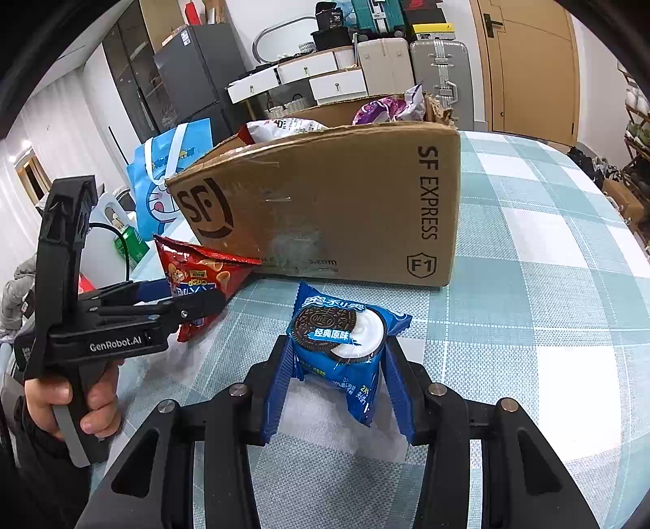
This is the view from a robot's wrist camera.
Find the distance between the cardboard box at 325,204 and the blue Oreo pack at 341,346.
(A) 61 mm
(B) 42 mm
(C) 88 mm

C

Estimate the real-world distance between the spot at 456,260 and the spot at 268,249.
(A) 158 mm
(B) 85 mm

A

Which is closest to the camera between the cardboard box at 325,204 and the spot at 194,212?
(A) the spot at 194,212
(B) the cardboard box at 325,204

B

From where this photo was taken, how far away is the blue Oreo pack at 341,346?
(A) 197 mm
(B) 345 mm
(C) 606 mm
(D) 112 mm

D

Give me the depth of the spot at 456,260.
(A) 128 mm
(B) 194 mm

B

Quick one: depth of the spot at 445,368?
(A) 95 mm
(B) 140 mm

B

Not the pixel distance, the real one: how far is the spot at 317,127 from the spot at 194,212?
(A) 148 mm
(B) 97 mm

A

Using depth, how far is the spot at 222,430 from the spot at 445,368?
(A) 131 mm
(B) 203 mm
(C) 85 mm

A

